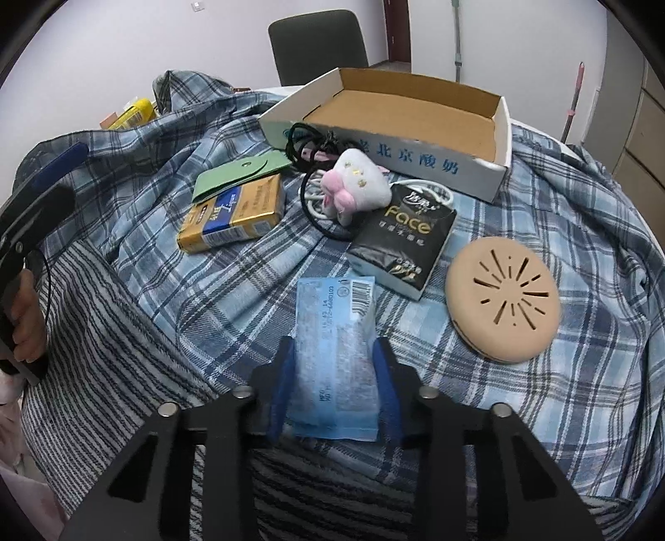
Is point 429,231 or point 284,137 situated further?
point 284,137

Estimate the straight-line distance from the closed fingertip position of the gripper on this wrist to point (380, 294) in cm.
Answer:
4.5

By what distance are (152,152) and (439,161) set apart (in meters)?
0.37

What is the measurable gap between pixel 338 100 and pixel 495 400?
1.241 ft

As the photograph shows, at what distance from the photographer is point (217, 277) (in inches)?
5.86

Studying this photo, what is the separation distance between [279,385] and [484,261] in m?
0.13

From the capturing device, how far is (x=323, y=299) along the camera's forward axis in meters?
0.12

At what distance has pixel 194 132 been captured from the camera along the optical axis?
0.28 meters

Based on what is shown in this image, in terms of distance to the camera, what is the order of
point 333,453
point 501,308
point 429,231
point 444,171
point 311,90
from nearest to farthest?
point 333,453, point 501,308, point 429,231, point 444,171, point 311,90

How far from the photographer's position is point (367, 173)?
145 millimetres

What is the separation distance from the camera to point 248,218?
17.0 centimetres

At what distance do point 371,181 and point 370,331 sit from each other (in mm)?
87

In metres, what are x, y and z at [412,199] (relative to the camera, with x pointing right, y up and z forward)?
(0.052, 0.049, 0.151)

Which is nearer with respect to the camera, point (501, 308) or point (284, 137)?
point (501, 308)

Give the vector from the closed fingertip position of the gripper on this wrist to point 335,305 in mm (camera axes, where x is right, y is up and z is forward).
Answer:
(1, 24, -10)

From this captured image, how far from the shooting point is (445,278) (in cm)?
15.0

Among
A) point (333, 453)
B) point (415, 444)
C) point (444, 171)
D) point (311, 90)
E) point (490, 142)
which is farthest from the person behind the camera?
point (311, 90)

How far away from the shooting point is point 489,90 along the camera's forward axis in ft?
2.62

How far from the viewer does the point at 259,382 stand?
8.5 centimetres

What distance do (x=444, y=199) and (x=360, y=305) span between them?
0.13m

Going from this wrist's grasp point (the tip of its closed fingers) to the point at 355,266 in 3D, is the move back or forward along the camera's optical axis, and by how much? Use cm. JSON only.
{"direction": "forward", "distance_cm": 2.3}

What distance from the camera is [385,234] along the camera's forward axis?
143 mm

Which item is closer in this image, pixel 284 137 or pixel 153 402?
pixel 153 402

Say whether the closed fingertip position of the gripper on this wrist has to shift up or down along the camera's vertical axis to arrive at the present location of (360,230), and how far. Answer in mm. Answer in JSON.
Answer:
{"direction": "up", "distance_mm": 65}

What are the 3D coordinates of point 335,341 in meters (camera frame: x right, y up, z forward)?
(0.002, -0.028, 0.110)

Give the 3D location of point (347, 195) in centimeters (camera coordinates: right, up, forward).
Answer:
(1.0, 5.0, 14.9)

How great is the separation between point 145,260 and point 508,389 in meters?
0.29
